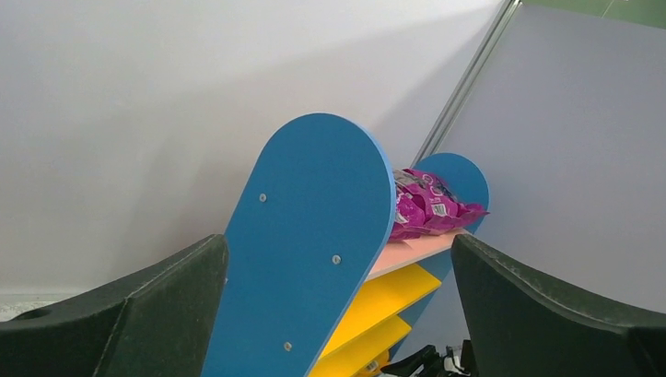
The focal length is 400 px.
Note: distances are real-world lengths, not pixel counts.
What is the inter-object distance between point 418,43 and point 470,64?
194 millimetres

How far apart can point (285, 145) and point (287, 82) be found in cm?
32.1

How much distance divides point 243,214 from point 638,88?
77.6 centimetres

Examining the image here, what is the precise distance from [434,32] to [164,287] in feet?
3.012

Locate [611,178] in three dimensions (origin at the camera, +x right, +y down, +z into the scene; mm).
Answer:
(546, -20, 751)

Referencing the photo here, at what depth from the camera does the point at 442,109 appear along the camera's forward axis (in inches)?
40.84

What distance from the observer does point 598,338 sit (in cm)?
6.3

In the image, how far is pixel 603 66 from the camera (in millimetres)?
786

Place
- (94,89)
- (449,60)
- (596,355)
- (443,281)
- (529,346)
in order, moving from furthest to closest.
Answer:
(449,60), (443,281), (94,89), (529,346), (596,355)

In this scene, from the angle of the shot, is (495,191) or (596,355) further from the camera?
(495,191)

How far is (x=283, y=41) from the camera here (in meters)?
0.716

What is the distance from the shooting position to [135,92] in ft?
2.082

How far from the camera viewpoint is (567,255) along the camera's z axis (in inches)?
30.97

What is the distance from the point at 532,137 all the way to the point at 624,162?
18.4 cm

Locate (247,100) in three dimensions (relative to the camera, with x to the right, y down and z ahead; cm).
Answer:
(-15.8, -16.4, 73.9)

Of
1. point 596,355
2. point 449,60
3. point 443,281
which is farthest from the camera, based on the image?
point 449,60

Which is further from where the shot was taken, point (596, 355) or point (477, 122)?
point (477, 122)

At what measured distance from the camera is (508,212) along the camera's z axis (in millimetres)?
881

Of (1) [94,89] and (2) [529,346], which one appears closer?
(2) [529,346]

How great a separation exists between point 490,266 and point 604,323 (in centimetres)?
4.7

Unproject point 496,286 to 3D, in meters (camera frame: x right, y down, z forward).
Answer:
(0.044, 0.026, 0.104)

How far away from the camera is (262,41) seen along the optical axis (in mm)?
696

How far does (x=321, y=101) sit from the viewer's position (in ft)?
2.712
